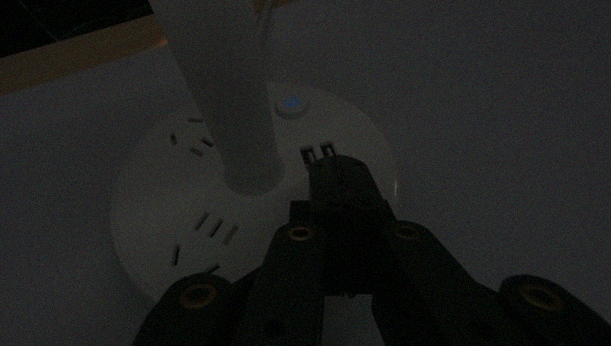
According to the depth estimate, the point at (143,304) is 12.6 centimetres from the camera.
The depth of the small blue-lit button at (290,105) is 14.5 centimetres.
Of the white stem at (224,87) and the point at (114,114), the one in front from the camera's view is the white stem at (224,87).
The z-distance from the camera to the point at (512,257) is 13.1 centimetres.
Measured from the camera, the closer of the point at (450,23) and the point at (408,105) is the point at (408,105).
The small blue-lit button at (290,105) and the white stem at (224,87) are 6.3 centimetres apart.
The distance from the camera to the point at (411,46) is 22.1 centimetres.
